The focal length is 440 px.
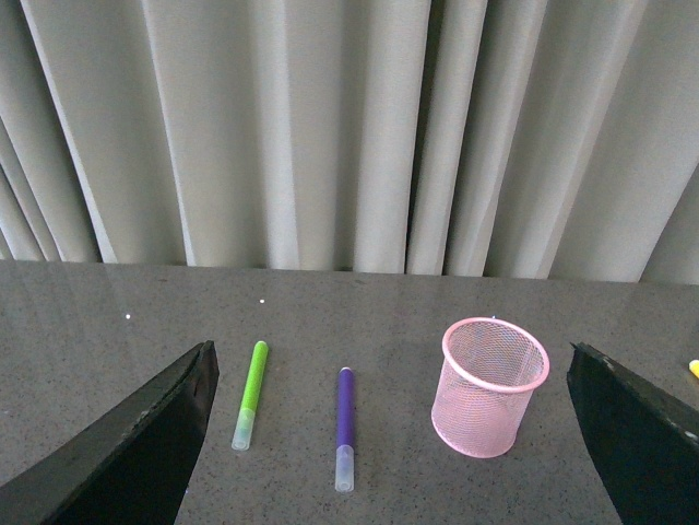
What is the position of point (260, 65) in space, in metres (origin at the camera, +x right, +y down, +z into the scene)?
(-0.108, -0.248, 0.527)

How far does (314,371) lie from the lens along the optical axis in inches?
19.19

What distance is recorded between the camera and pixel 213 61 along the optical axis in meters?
0.521

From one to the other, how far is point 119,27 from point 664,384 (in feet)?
2.481

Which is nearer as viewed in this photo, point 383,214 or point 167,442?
point 167,442

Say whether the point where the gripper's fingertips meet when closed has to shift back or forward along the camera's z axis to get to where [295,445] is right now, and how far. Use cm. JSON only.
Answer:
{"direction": "forward", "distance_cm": 30.0}

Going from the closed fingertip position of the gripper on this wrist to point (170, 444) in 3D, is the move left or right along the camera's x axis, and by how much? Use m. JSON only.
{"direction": "left", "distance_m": 0.042}

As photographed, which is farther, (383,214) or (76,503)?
(383,214)

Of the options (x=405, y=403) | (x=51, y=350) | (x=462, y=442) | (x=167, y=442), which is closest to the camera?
(x=167, y=442)

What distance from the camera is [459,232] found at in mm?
646

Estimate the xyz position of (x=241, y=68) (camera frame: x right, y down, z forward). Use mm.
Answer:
(-134, -250, 542)

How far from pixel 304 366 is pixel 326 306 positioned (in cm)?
11.9

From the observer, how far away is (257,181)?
62.9 centimetres

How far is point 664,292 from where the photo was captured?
0.667m

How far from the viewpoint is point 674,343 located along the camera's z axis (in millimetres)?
561

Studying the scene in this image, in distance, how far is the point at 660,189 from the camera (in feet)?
1.965

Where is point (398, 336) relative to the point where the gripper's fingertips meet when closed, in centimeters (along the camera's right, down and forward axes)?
(5.2, 6.3, 44.4)

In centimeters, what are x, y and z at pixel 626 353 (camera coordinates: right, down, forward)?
(34.6, 10.6, 53.9)

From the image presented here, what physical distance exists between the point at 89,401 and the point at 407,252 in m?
0.452

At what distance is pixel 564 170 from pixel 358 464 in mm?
455

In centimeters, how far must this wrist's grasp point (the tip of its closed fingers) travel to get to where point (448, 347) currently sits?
30.1

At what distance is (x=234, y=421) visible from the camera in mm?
422

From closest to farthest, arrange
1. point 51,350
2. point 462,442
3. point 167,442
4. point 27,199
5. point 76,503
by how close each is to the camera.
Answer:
point 76,503 → point 167,442 → point 462,442 → point 51,350 → point 27,199

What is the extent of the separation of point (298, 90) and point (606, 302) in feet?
1.717

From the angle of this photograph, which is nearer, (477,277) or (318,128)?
(318,128)

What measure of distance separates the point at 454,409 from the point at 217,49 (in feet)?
1.569

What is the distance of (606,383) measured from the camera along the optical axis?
0.086 metres
